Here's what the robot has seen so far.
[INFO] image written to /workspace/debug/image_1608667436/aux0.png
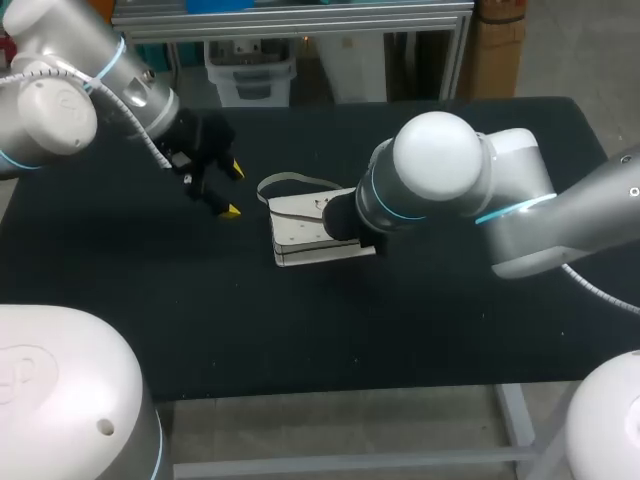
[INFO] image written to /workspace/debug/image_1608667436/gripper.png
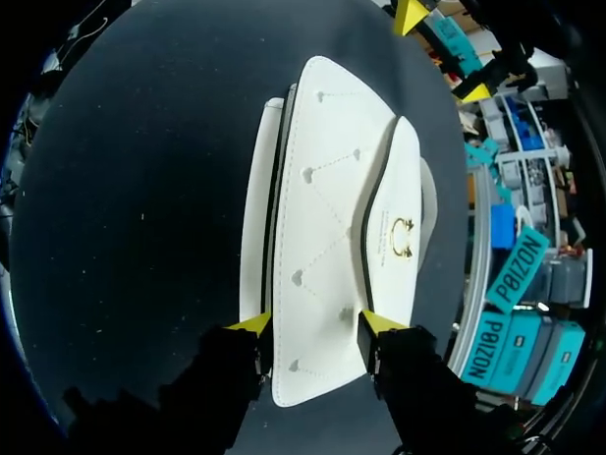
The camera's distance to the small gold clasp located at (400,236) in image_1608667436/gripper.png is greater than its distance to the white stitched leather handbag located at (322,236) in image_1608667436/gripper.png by 29 mm.
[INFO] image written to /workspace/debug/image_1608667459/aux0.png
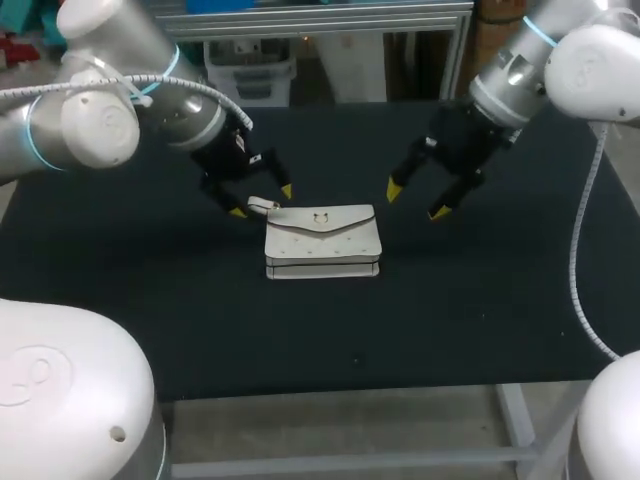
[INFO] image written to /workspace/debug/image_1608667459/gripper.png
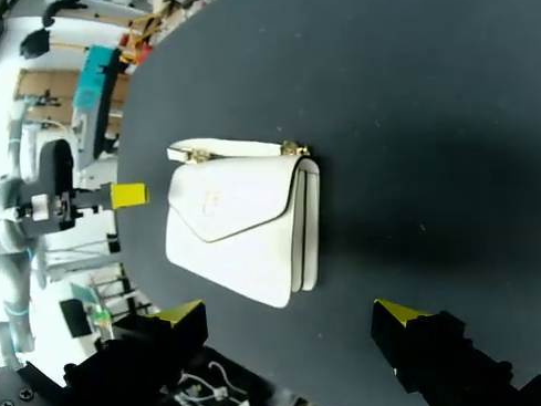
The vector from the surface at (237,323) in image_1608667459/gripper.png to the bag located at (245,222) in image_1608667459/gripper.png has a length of 191 mm.
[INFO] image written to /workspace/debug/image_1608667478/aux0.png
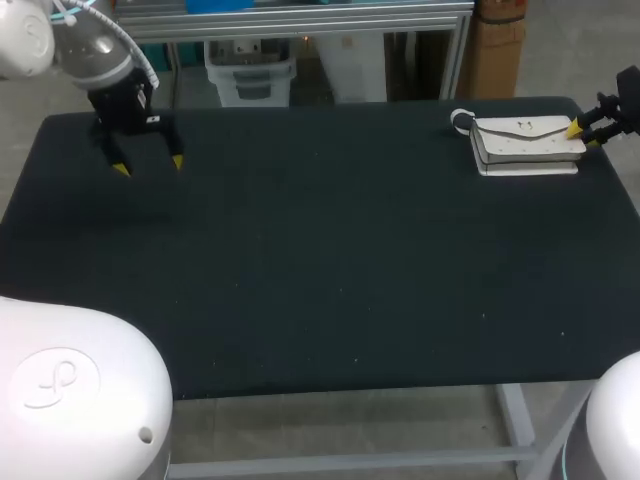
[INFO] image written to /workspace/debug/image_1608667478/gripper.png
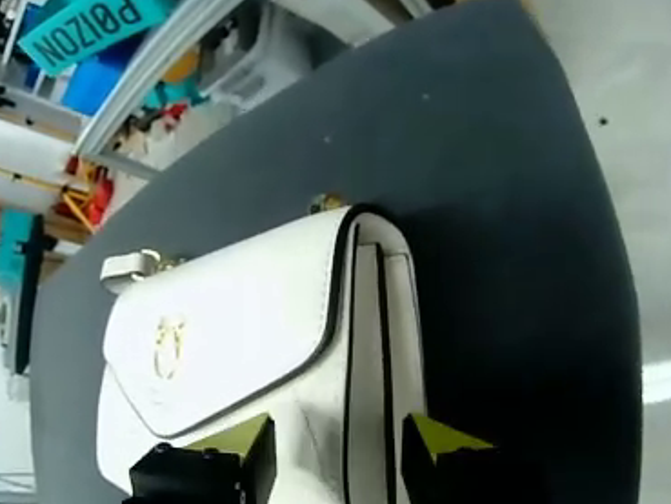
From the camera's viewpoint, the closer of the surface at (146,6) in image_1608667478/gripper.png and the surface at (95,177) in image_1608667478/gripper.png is the surface at (146,6) in image_1608667478/gripper.png.
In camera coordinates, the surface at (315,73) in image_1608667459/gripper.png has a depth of 225 mm.
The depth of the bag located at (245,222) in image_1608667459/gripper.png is 212 mm.
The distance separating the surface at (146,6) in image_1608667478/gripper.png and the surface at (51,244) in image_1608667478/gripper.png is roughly 1325 mm.
